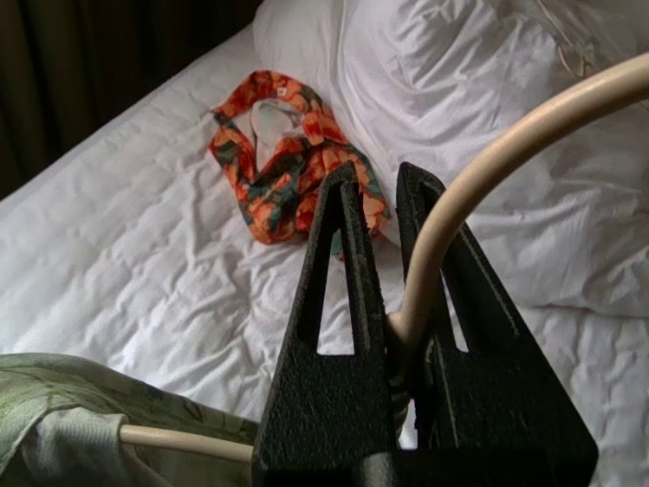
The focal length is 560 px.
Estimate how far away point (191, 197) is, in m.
0.993
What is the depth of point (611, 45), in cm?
109.0
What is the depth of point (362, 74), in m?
1.006
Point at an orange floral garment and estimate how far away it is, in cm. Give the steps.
Location: (276, 190)
Endpoints: (235, 192), (344, 138)
Size in the image = sqrt((344 - 235)^2 + (192 - 138)^2) = 122 px
Physical size ≈ 21.9 cm
Distance from the camera = focal length * physical size / size in the image = 560 * 21.9 / 122 = 100.5 cm
